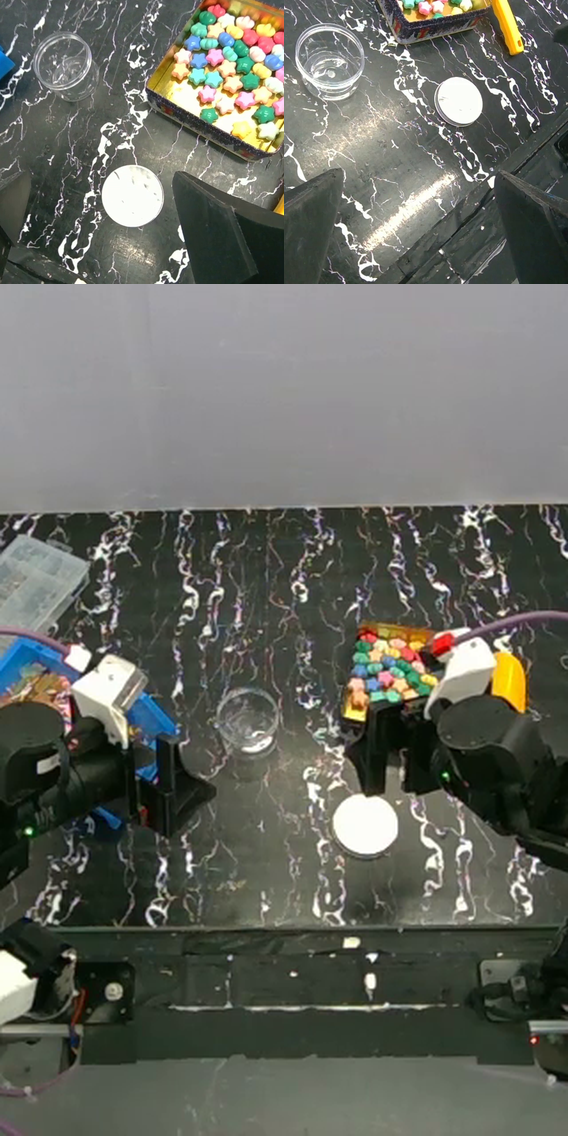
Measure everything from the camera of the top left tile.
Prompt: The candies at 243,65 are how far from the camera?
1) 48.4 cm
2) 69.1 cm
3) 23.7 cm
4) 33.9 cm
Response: 4) 33.9 cm

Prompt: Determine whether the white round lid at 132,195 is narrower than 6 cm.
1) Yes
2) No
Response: 2) No

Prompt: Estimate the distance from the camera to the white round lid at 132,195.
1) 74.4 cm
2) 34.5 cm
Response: 2) 34.5 cm

